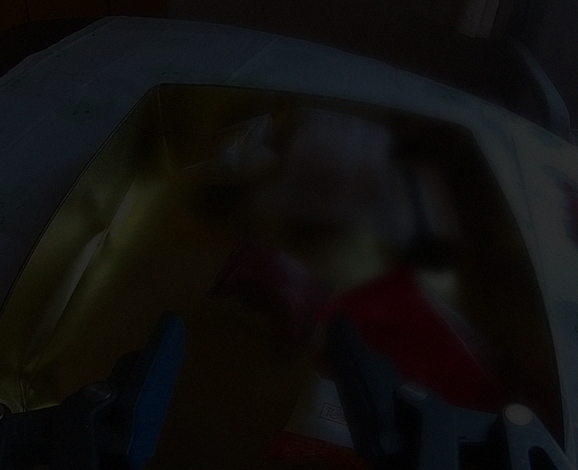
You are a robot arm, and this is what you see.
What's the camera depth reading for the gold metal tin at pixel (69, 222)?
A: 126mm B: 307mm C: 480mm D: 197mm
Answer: D
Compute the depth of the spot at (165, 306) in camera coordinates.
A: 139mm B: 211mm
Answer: B
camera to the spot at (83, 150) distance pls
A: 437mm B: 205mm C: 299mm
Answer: C
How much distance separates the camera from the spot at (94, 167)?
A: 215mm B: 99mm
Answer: A
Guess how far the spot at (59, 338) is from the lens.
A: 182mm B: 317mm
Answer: A
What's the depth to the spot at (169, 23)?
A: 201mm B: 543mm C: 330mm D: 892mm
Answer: B
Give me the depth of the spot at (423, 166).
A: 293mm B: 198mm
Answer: A
